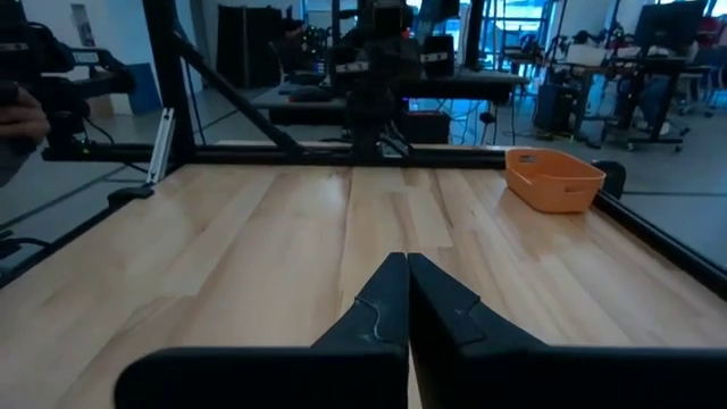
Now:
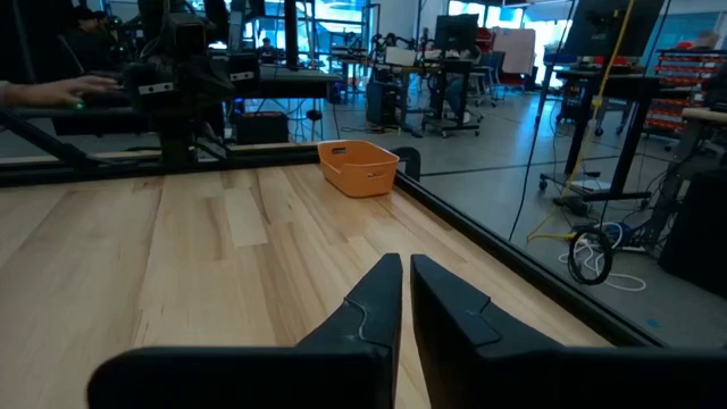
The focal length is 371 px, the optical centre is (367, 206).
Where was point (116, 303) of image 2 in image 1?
[321, 280]
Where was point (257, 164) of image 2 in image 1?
[437, 164]
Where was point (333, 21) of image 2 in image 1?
[507, 18]
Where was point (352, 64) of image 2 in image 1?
[524, 64]
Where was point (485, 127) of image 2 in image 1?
[692, 142]
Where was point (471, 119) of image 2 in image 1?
[672, 131]
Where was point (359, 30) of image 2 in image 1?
[536, 27]
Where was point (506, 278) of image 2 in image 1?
out of view
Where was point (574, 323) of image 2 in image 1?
out of view
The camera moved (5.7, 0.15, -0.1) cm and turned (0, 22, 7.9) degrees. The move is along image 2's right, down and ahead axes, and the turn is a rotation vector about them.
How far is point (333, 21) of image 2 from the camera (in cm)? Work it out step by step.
In image 1: (507, 18)
Lens distortion: small
Without the rotation = (507, 18) rotated by (0, -22, -7.9) degrees = (334, 21)
Shift in x = 334 - 333 = 1 px, too small to triangulate
Depth by eye ≈ 509.5 cm
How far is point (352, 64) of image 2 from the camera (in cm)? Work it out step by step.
In image 1: (524, 64)
Lens distortion: small
Without the rotation = (524, 64) rotated by (0, -22, -7.9) degrees = (354, 65)
Shift in x = 354 - 352 = 2 px, too small to triangulate
Depth by eye ≈ 549.3 cm
